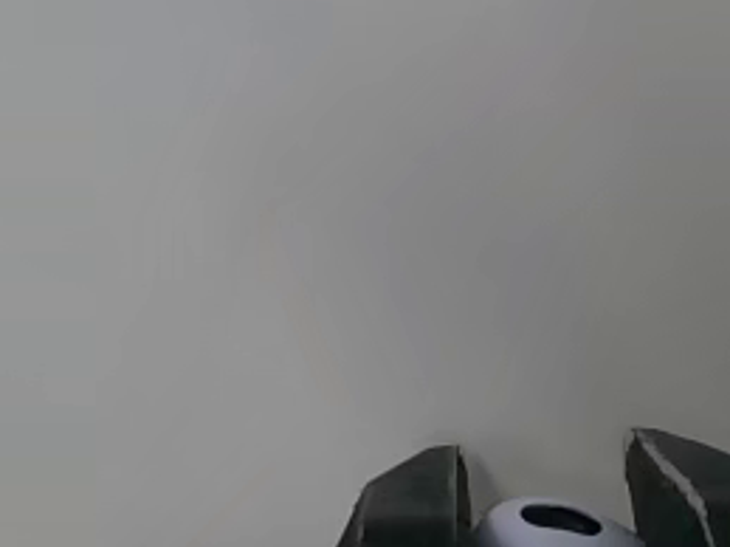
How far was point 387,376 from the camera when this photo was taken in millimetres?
106

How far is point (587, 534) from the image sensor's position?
0.086m

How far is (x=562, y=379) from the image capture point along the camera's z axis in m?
0.104

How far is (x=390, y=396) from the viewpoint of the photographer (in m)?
0.106

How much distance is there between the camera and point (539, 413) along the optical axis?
10.4 centimetres

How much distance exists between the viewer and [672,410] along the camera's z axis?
0.102 m
